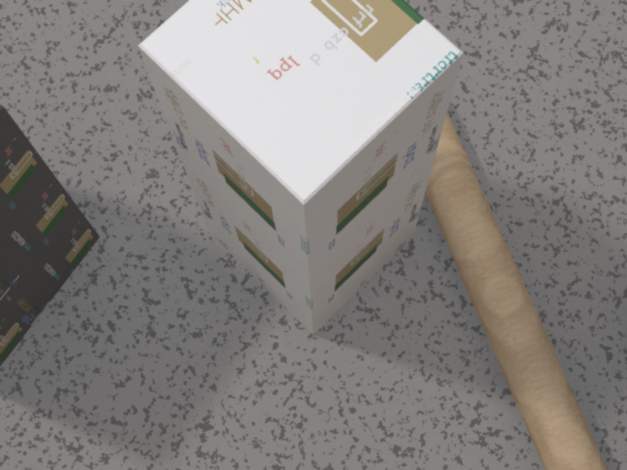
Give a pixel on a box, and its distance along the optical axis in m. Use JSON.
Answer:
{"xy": [305, 133], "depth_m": 0.321}

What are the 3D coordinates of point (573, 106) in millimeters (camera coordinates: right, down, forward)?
(125, -62, 541)

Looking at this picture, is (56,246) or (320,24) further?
(56,246)

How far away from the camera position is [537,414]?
0.479 metres

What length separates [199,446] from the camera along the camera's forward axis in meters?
0.500

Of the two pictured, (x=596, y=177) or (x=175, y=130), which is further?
(x=596, y=177)

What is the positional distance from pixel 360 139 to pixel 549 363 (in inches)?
7.99

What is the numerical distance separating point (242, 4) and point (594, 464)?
0.842ft

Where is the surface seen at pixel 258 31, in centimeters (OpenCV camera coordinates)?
(-1.6, -6.0, 33.0)

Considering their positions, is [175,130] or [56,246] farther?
[56,246]

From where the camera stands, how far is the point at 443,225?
50.8cm

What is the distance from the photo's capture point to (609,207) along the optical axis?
52.7 centimetres

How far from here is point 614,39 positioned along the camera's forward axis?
550mm

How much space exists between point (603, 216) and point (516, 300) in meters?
0.070

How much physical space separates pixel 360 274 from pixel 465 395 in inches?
2.96

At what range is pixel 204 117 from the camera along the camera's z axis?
33.4 centimetres

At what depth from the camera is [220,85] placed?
1.068ft

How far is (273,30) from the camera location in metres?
0.330
